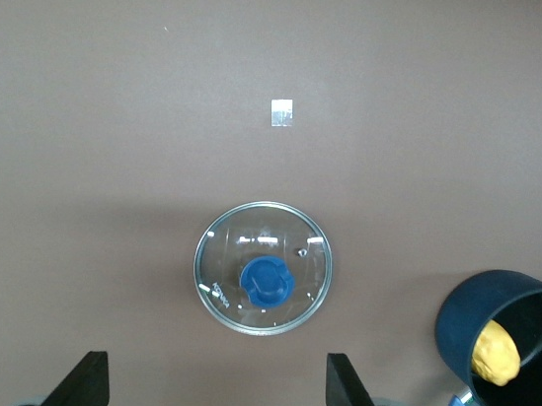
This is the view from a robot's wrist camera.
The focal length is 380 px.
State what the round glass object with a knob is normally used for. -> It is normally used to cover a pot or pan.
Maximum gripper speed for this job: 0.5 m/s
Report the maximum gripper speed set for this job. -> The maximum gripper speed is 0.5 m/s.
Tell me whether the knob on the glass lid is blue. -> Yes, the knob on the lid is blue.
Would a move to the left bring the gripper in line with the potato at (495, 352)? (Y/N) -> N
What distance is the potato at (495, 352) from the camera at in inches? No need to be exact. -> 18
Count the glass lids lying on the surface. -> One glass lid
